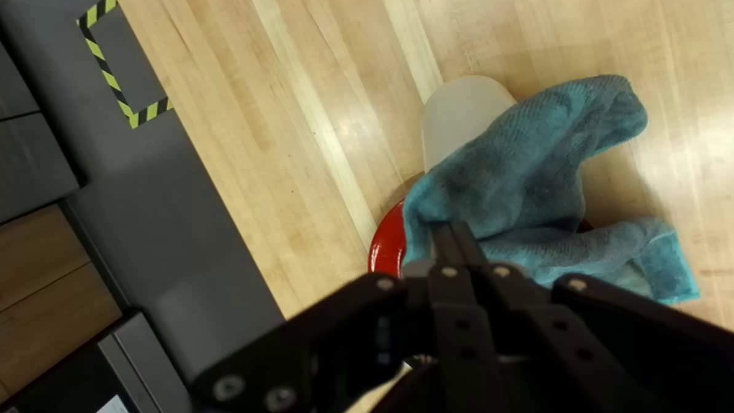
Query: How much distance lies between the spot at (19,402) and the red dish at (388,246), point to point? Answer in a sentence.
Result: In the real scene, the spot at (19,402) and the red dish at (388,246) are separated by 2.48 m, point to point.
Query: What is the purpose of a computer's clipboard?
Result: A clipboard temporarily stores copied or cut data so that it may be pasted elsewhere.
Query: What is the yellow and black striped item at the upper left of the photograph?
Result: It is hazard-style marking tape on the grey floor.
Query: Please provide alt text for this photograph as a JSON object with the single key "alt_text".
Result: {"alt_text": "View from above of a black robotic gripper over a wooden table, near a teal cloth, a glossy red object and a pale rounded object."}
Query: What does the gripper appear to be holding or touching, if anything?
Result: The gripper appears to be touching or holding a teal cloth.
